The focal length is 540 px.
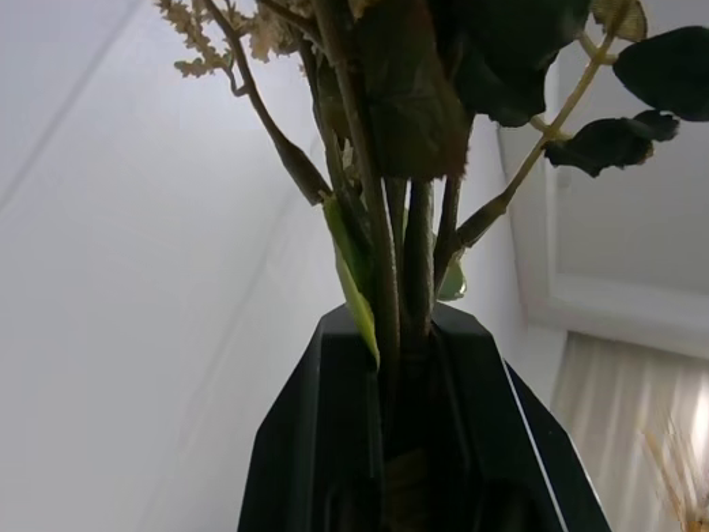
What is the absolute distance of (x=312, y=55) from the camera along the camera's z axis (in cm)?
7.8

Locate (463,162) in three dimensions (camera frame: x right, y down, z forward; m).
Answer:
(0.014, -0.014, 0.072)

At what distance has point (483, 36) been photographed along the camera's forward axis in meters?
0.075

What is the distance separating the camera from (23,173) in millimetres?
559

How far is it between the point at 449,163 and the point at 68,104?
0.634m

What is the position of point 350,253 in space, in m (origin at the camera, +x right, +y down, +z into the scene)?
(-0.001, -0.002, 0.078)

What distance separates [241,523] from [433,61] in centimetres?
6.0

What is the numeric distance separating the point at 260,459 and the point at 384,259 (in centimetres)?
3.1

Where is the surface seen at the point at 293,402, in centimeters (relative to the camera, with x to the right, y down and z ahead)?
(-0.7, 1.7, 6.5)

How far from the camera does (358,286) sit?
0.076 meters

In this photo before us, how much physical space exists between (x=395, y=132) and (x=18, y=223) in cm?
60.5

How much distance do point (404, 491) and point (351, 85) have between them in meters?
0.057

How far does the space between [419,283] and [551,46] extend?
0.124ft

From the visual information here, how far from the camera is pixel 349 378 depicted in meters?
0.066

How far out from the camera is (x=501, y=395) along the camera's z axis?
0.068 meters

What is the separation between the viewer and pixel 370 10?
0.070 meters

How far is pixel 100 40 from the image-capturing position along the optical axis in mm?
599

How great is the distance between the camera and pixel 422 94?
70 mm
